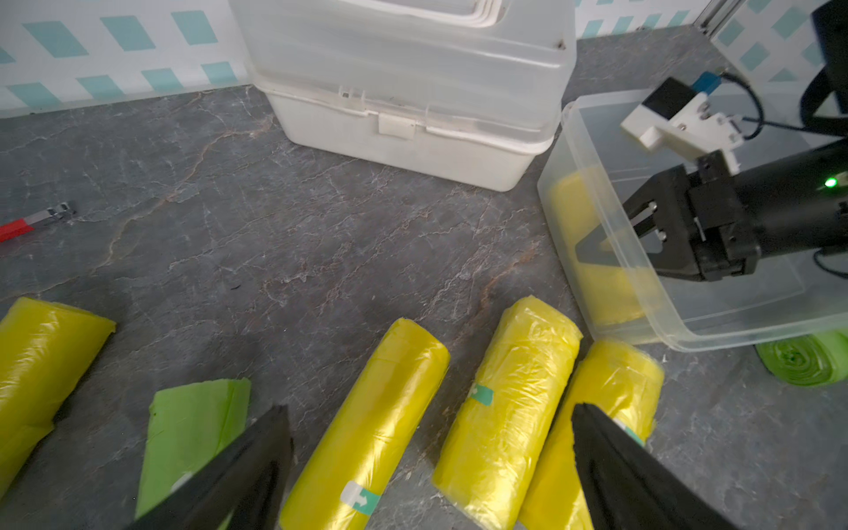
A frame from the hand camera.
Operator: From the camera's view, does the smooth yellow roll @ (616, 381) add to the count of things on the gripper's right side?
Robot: yes
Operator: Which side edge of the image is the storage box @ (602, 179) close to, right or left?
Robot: right
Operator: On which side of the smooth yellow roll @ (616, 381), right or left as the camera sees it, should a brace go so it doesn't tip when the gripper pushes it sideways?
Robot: right
